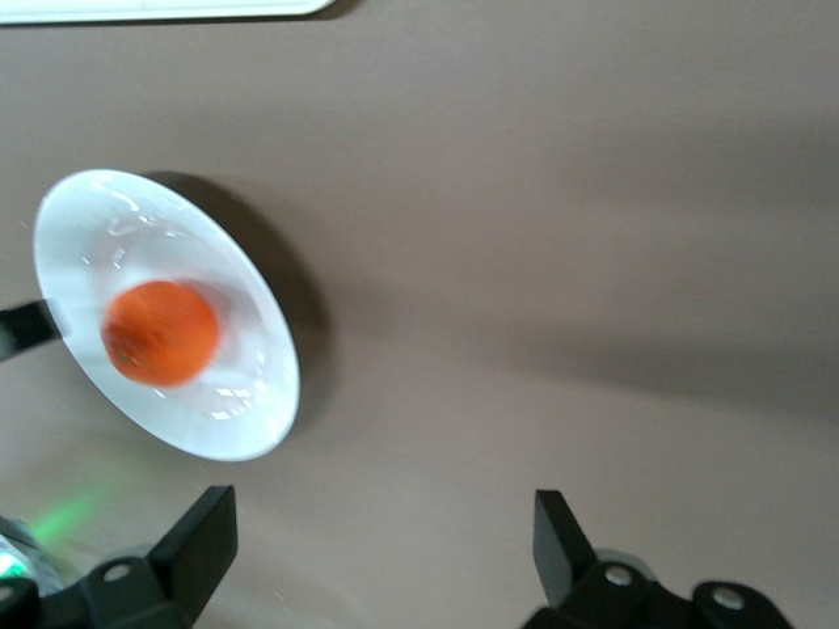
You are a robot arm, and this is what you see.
the orange near (160, 333) aperture needed (millimetres): 72
camera range to the plate near (251, 385) (millimetres): 363
